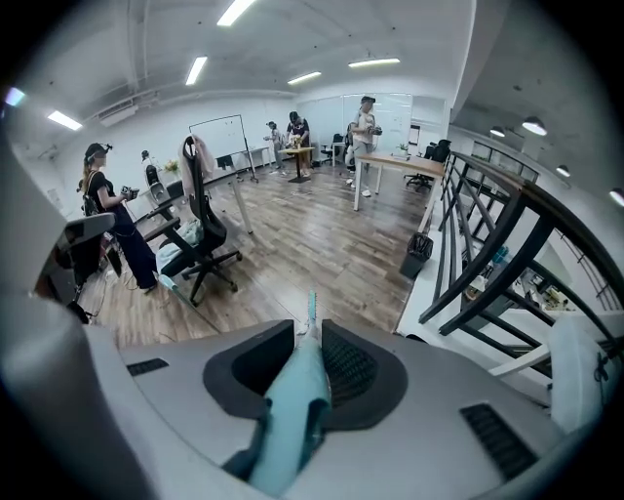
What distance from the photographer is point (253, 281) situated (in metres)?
1.225

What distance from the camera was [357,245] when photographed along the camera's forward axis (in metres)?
1.489

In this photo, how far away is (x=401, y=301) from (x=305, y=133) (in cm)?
358.6

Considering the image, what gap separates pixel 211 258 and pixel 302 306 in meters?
0.910

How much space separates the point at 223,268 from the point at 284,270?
2.110 ft

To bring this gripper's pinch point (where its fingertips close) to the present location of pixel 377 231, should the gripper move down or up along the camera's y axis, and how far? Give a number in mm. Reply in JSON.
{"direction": "up", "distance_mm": 246}

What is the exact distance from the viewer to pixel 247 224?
1710mm

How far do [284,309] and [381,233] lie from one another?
4.353 feet

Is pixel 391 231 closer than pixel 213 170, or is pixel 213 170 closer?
pixel 213 170

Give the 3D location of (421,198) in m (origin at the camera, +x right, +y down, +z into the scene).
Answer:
(2.134, -0.951, 2.361)

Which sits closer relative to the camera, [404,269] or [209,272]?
[404,269]

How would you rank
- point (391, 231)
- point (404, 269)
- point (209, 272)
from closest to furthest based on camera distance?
point (404, 269) < point (209, 272) < point (391, 231)

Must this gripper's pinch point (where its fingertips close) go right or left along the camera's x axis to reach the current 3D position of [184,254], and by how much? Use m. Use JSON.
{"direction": "left", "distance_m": 0.852}

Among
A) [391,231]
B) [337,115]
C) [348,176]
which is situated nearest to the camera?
[391,231]

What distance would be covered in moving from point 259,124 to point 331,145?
8.965 feet

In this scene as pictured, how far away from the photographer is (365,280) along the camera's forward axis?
3.811 ft

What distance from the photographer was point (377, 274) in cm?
119.7

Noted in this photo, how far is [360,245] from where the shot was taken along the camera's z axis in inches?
58.51

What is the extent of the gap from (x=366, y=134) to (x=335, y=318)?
2.395m

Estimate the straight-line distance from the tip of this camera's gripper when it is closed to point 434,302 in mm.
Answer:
959

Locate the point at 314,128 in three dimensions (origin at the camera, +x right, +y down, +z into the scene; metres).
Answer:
(0.157, -4.627, 4.782)

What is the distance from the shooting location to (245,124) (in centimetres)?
395.3

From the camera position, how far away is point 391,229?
1659 millimetres

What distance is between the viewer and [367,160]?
1.520m

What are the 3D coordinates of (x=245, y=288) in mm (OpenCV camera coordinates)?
(-553, 341, 1171)

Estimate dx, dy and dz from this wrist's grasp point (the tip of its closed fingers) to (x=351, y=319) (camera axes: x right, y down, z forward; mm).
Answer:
(288, 436, 826)
